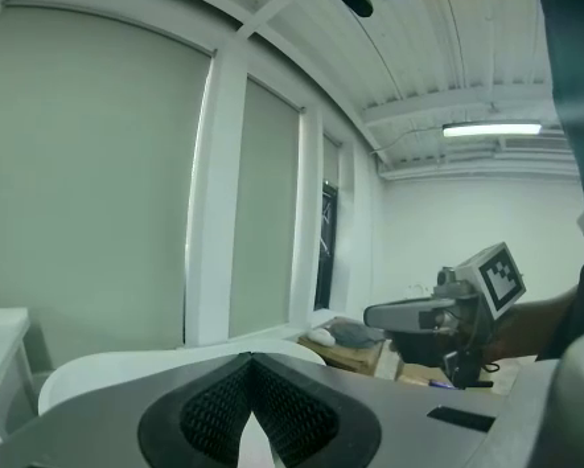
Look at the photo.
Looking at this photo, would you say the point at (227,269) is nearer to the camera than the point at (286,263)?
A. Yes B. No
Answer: A. Yes
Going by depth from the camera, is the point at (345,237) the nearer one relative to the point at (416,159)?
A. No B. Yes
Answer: B. Yes
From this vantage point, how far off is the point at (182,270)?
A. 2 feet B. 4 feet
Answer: B. 4 feet
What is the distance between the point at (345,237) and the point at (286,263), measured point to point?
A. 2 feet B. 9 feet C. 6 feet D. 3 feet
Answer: D. 3 feet
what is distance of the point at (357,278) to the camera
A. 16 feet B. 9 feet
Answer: B. 9 feet
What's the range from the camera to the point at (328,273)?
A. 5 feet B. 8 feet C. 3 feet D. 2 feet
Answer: B. 8 feet
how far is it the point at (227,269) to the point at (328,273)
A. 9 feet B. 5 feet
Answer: B. 5 feet
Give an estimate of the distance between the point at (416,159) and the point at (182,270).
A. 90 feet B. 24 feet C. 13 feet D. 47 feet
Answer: C. 13 feet
